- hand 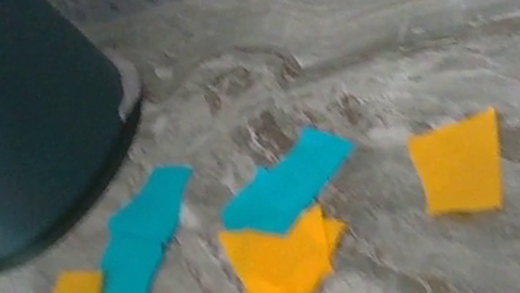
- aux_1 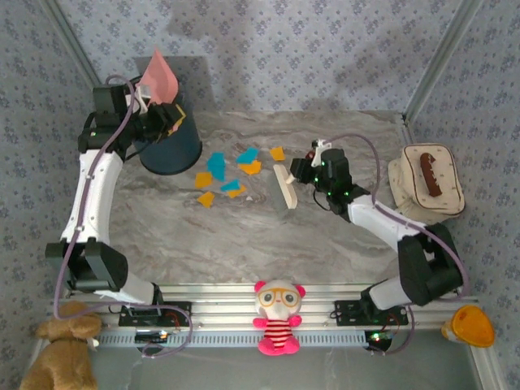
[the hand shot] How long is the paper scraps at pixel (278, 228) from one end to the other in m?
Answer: 0.085 m
